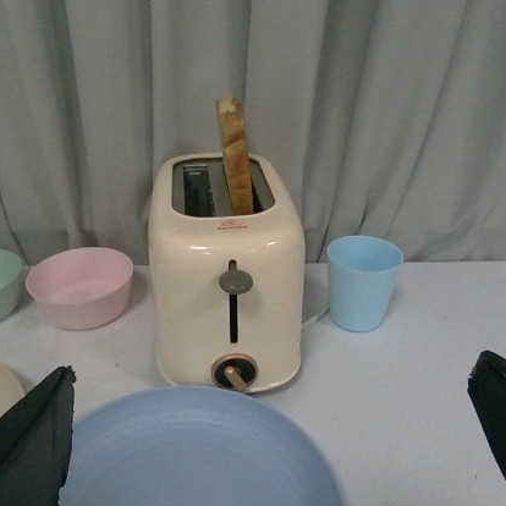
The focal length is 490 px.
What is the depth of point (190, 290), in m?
0.374
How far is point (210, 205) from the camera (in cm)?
44.5
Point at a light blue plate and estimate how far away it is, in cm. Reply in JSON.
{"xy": [183, 467], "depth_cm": 37.1}
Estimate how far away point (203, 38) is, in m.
0.477
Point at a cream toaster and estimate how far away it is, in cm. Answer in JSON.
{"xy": [227, 271], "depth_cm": 35.4}
